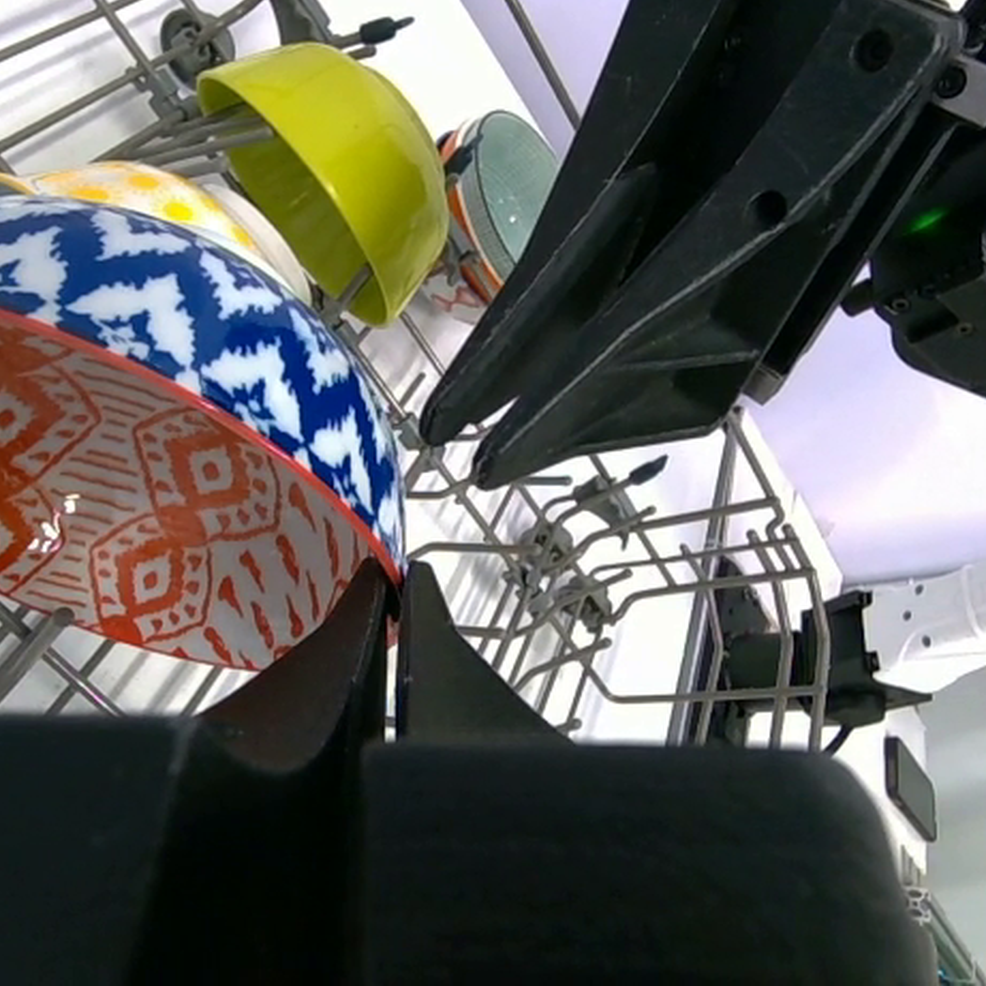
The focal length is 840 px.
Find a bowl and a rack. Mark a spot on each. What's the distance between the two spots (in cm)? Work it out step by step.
Bowl: pixel (347, 178), depth: about 27.3 cm
Rack: pixel (537, 563), depth: about 48.3 cm
Difference in the image plane: about 17.1 cm
Depth difference = 48.3 - 27.3 = 21.0 cm
Total distance = sqrt(difference in the image plane^2 + depth difference^2) = sqrt(17.1^2 + 21.0^2) = 27.1 cm
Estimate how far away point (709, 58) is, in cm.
18.3
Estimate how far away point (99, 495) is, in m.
0.20
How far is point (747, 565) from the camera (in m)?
0.76
